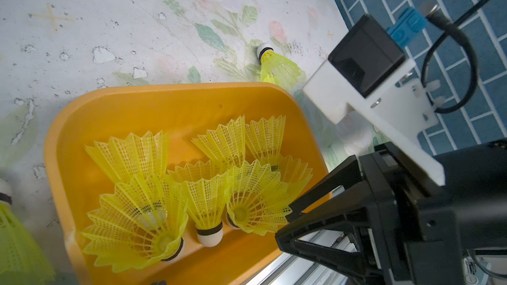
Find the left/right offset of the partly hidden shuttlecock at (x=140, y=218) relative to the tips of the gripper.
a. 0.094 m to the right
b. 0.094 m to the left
b. 0.094 m to the left
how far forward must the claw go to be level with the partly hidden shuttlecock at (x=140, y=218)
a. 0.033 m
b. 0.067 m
b. 0.067 m
